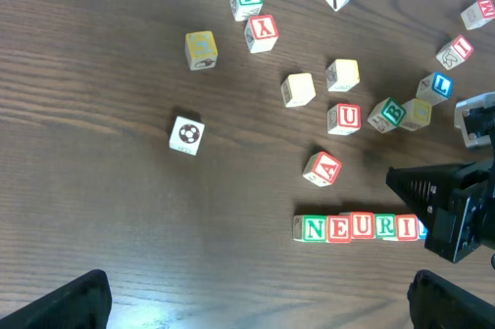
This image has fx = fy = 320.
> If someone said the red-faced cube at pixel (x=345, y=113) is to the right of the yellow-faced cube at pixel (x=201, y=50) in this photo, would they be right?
yes
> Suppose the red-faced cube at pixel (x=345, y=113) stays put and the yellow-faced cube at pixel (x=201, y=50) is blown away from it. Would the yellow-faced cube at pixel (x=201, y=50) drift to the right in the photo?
no
